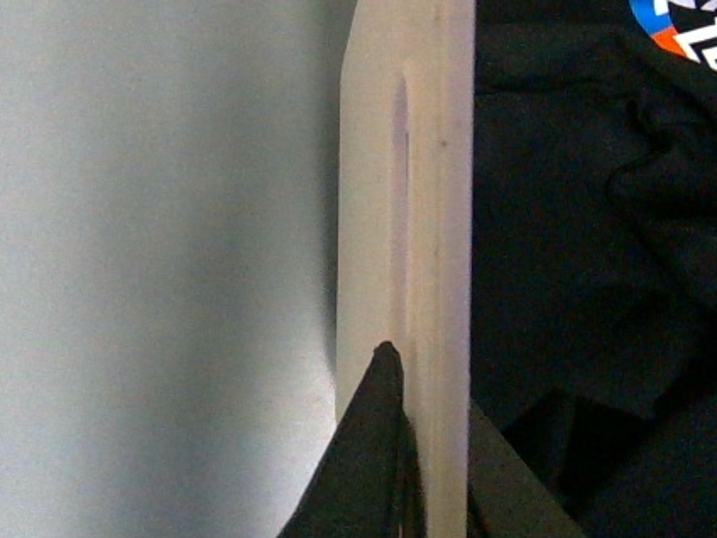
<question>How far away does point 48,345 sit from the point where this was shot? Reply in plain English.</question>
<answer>Point 48,345 appears at a camera distance of 273 millimeters.</answer>
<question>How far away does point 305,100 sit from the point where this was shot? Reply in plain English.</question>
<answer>Point 305,100 appears at a camera distance of 278 millimeters.</answer>
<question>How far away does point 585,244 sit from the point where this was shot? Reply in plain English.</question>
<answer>Point 585,244 appears at a camera distance of 229 millimeters.</answer>
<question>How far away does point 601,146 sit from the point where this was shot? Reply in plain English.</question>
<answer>Point 601,146 appears at a camera distance of 229 millimeters.</answer>
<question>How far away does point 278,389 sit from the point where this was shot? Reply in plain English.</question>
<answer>Point 278,389 appears at a camera distance of 279 millimeters.</answer>
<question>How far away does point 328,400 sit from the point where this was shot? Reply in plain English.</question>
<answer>Point 328,400 appears at a camera distance of 280 millimeters.</answer>
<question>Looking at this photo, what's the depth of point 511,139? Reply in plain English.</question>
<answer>The camera sees point 511,139 at a depth of 227 millimeters.</answer>
